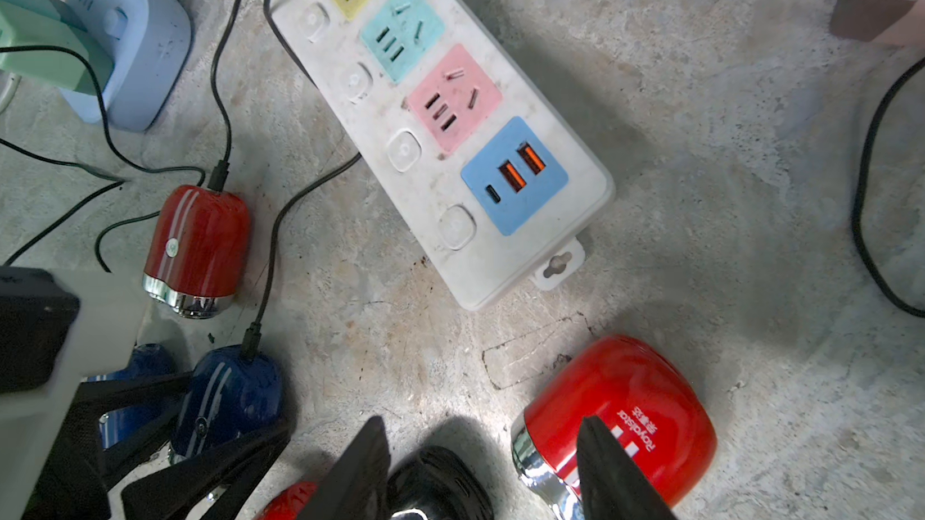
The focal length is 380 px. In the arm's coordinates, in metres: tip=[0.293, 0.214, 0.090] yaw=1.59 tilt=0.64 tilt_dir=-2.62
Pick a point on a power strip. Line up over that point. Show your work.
Power strip: at (491, 176)
Spot straight below the gripper: (540, 356)
Error right in the picture: about -0.014 m
Error up in the picture: about 0.073 m
Picture right, in the arm's axes = (cos(yaw), sin(yaw)) = (cos(1.59), sin(1.59)) = (-0.019, 1.000)
Picture up, in the arm's axes = (-sin(yaw), cos(yaw)) = (-1.000, -0.019)
Move = error right * picture right + error up * picture up = -0.014 * (-0.019, 1.000) + 0.073 * (-1.000, -0.019) = (-0.073, -0.015) m
New position = tip + move = (0.293, 0.214) + (-0.073, -0.015) = (0.220, 0.199) m
Distance to move = sqrt((-0.073)^2 + (-0.015)^2) = 0.075 m
Already lined up (within 0.02 m)? 0.075 >= 0.02, so no
